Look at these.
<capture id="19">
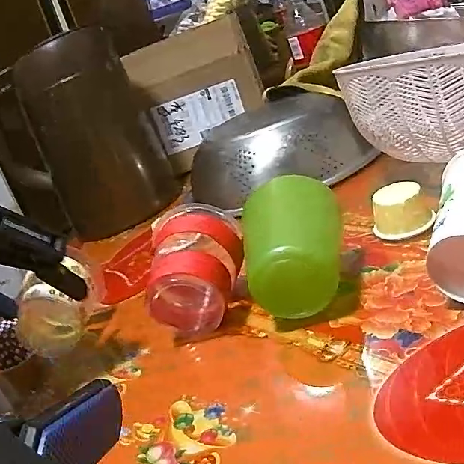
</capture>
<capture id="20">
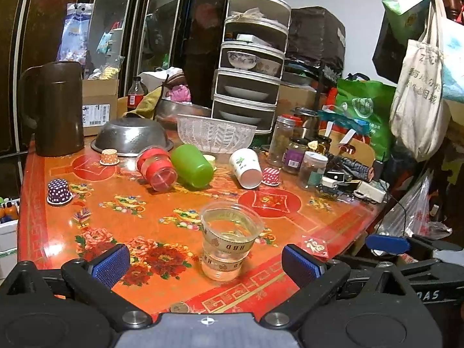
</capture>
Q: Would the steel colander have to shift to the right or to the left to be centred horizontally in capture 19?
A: left
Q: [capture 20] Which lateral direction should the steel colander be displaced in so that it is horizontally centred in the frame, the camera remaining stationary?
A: right
